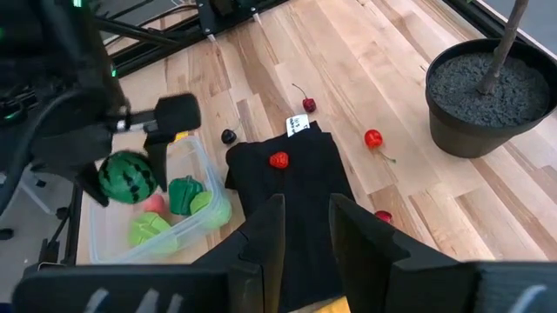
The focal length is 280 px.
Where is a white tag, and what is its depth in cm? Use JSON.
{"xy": [297, 122], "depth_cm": 45.0}
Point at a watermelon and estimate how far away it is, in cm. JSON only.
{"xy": [126, 177], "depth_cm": 28.0}
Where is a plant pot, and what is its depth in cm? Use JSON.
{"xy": [466, 139], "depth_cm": 30.7}
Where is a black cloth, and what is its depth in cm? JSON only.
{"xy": [312, 178], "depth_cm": 38.9}
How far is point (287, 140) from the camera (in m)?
0.43
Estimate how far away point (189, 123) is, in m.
0.27
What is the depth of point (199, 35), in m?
0.62
